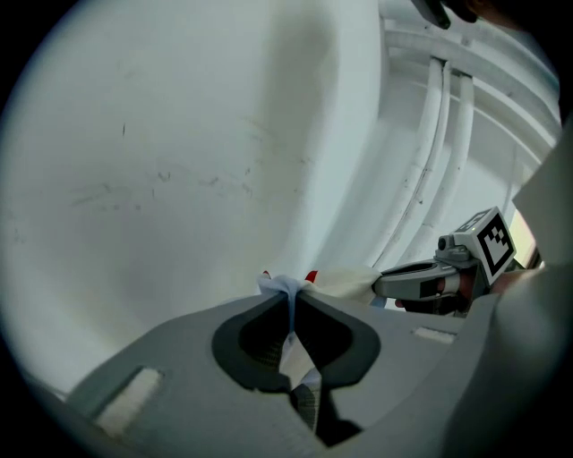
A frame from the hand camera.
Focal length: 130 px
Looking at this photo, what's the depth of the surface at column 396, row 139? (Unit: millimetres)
approx. 666 millimetres
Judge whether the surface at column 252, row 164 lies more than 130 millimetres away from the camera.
yes
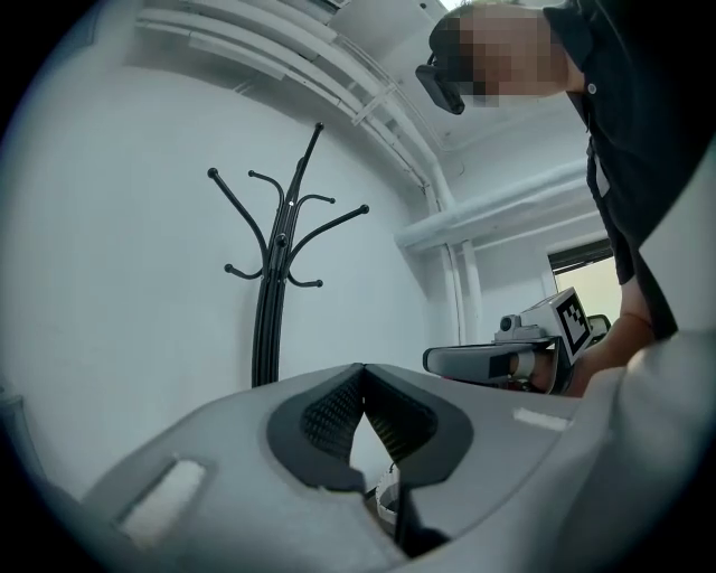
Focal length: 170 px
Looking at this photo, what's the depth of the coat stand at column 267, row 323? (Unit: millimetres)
approx. 297 millimetres
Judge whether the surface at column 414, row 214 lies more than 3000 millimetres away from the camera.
no
